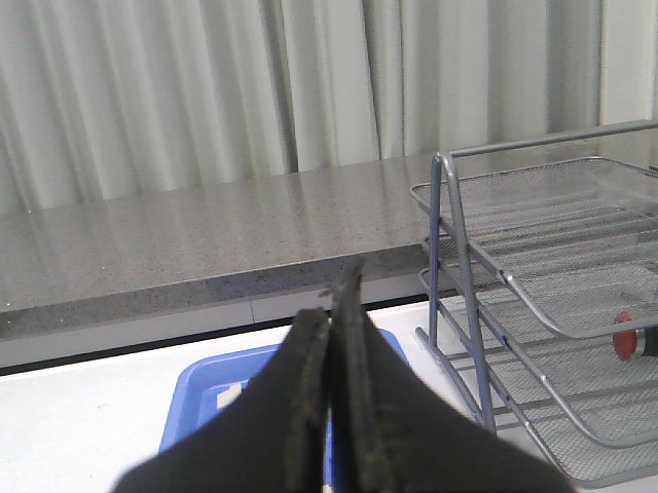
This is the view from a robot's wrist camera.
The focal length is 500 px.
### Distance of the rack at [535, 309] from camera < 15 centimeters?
No.

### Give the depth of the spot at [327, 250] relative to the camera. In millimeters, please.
Approximately 747 millimeters.

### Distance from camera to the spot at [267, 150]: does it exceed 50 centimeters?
Yes.

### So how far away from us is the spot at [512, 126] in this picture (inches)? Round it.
Approximately 52 inches.

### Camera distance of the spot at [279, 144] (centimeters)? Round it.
Approximately 122 centimeters.

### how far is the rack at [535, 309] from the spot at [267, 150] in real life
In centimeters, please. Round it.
Approximately 95 centimeters.

